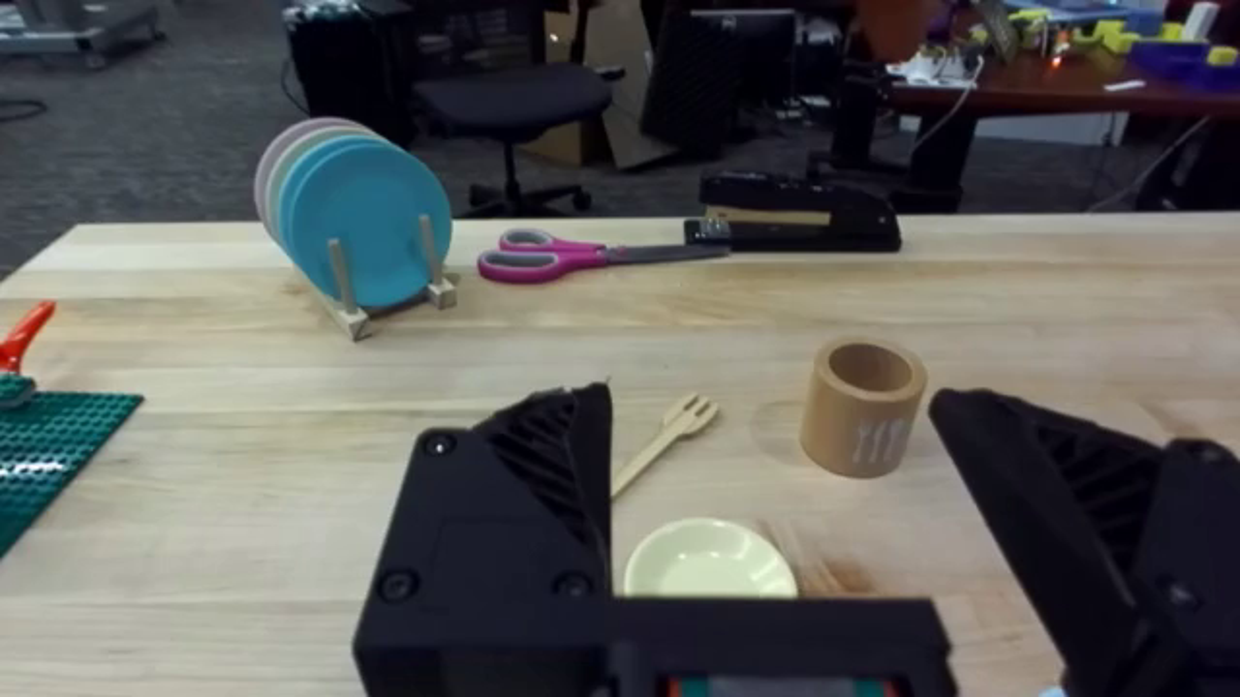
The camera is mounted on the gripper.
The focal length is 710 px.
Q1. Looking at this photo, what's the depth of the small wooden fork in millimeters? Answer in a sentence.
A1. The z-distance from the camera to the small wooden fork is 415 millimeters.

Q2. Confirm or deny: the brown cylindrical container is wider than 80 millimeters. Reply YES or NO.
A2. NO.

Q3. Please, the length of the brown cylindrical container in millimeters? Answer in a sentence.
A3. Measured end to end, the brown cylindrical container is approximately 77 millimeters.

